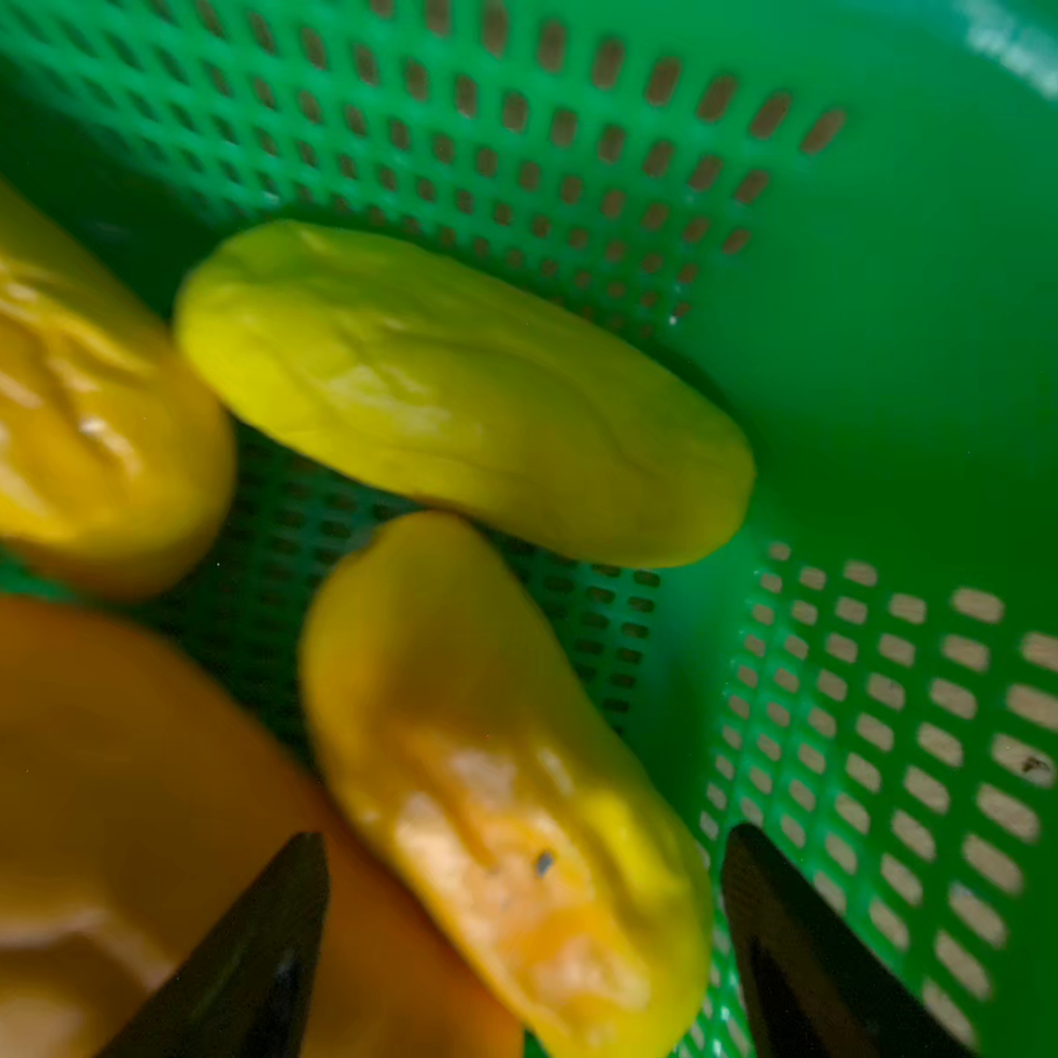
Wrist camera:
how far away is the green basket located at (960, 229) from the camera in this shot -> ~78 millimetres
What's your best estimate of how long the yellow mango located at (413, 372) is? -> ~132 millimetres
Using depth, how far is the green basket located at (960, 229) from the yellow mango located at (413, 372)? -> ~91 millimetres
